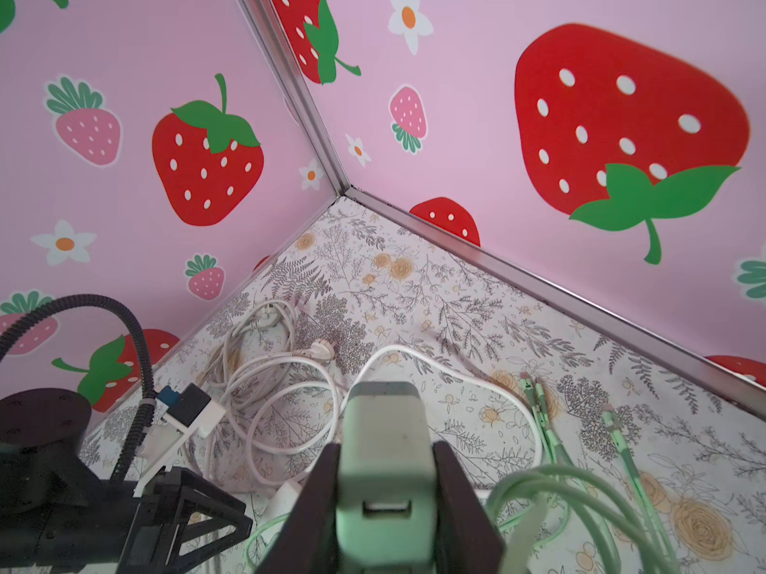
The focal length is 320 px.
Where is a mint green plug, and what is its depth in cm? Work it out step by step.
Location: (388, 475)
Edges: (338, 477), (436, 477)
Size in the image = 436 - 338 = 98 px
True size: about 2.3 cm
Distance = focal length * true size / size in the image = 320 * 2.3 / 98 = 7.5 cm
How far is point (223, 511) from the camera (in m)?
0.292
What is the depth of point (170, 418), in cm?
31.8
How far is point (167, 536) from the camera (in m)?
0.261
